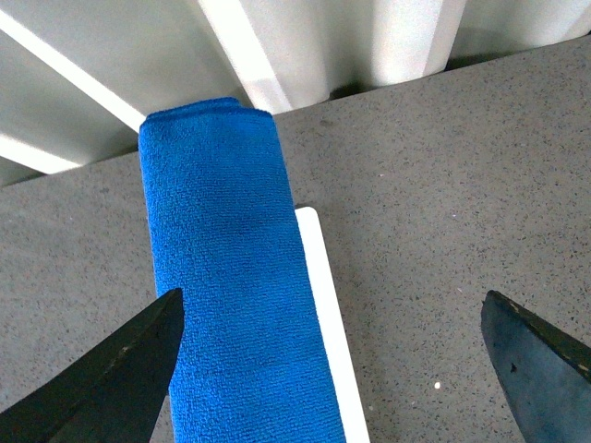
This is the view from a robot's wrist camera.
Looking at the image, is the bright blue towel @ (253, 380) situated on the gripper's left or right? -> Left
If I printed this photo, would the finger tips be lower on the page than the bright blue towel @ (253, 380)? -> No
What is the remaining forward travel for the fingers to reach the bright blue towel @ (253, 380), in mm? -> 68 millimeters
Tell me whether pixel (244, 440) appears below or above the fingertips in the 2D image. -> Below
